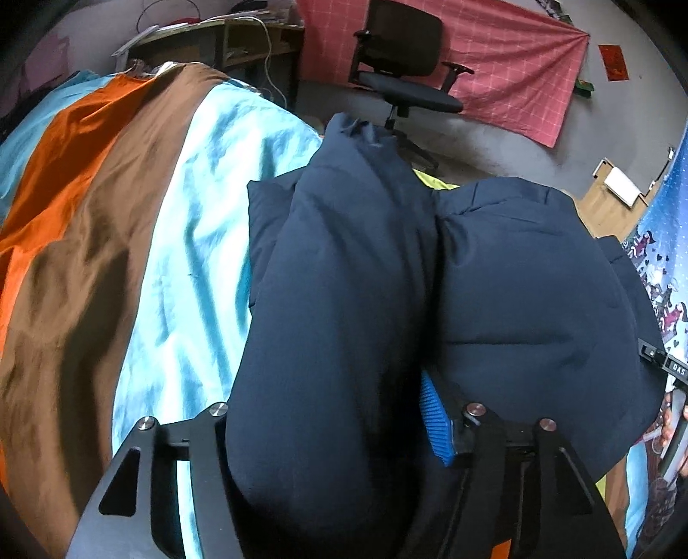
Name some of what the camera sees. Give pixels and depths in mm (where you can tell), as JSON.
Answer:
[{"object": "sleeve", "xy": [339, 301], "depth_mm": 95}, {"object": "pink wall cloth", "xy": [516, 64]}, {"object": "dark navy puffer jacket", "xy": [516, 293], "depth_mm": 111}, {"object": "striped bedspread", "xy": [142, 224], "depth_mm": 216}]

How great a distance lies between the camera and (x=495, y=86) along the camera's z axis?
1.088 meters

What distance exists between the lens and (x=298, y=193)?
141mm

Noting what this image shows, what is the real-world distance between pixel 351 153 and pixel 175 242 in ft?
0.586

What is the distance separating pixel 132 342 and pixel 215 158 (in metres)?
0.210

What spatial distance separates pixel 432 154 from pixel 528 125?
795 millimetres

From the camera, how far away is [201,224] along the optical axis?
0.725ft

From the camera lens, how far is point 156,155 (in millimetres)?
233

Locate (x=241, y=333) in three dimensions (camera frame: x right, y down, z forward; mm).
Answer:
(-84, 35, 203)

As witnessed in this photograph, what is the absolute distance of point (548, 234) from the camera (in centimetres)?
12.7

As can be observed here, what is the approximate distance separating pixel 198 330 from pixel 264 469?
0.561 ft

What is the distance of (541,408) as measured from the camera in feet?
0.293

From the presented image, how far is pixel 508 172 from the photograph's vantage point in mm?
1597

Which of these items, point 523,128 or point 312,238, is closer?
point 312,238

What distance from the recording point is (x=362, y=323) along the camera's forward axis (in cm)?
9.3

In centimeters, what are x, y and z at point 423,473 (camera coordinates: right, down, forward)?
(3.3, 7.6, 8.7)

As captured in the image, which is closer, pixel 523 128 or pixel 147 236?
pixel 147 236

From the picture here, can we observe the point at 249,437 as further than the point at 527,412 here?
No
